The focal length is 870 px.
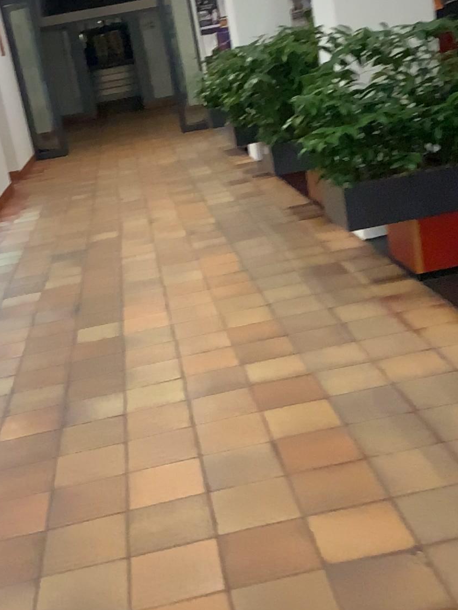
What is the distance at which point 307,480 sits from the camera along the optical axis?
270cm

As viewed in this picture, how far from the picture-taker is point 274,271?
485 cm

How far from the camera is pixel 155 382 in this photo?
369 centimetres

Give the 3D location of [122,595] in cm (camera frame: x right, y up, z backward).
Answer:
(-28, -75, -231)

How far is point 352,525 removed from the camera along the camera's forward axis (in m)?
2.43

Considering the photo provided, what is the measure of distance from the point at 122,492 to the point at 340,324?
1.47 m

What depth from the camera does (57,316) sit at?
15.8 feet

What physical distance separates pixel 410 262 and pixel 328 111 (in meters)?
0.85

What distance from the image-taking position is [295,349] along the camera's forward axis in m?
3.75

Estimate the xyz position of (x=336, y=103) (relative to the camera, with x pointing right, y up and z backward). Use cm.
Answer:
(52, 98, -422)

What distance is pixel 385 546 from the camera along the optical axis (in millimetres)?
2310

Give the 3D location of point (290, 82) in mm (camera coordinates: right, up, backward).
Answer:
(332, 1186, -4612)

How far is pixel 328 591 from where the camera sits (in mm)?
2181

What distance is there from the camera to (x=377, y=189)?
4.20 metres
